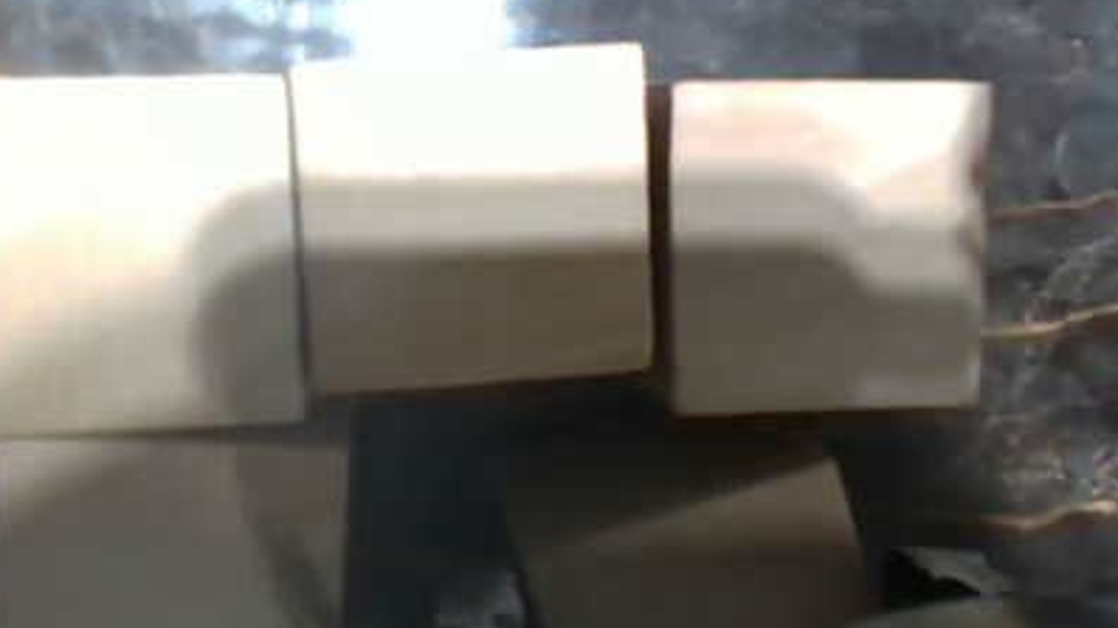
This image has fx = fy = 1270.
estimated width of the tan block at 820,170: 4.6 centimetres.
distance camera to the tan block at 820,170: 18.5 centimetres.
